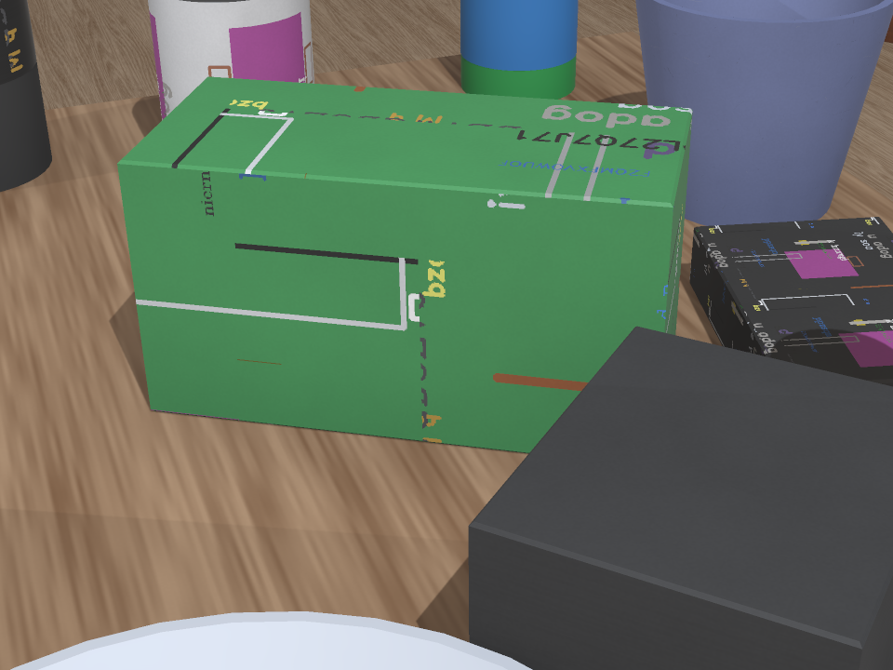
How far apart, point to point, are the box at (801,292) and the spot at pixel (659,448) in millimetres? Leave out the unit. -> 139
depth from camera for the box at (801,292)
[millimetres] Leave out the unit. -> 418
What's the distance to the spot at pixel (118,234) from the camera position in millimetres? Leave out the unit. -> 506
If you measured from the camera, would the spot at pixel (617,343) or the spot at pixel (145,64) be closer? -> spot at pixel (617,343)
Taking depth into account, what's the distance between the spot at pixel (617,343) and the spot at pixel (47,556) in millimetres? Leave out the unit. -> 149
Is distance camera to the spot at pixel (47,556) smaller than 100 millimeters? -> no
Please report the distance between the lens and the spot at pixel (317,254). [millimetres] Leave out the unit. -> 369
